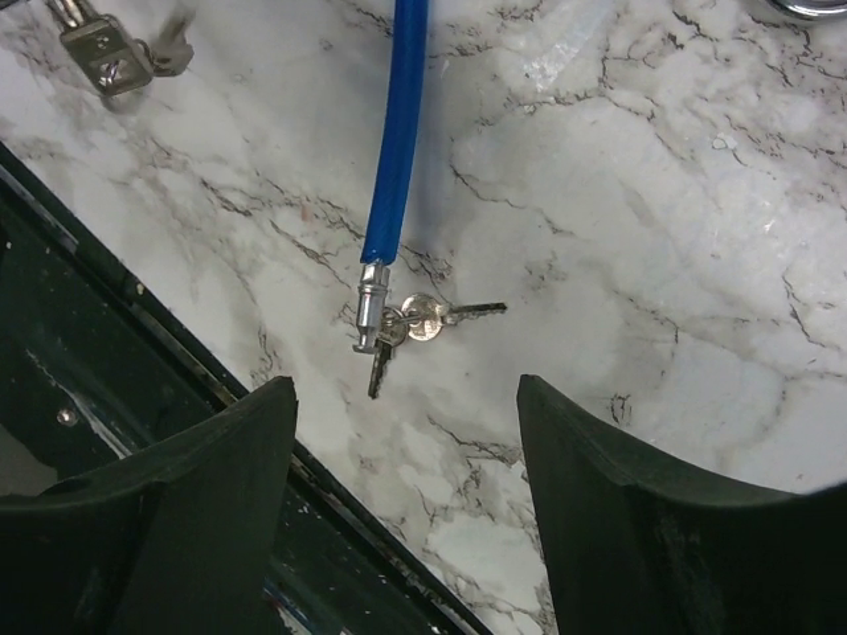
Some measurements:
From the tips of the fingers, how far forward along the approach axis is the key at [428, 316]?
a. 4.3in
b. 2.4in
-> b
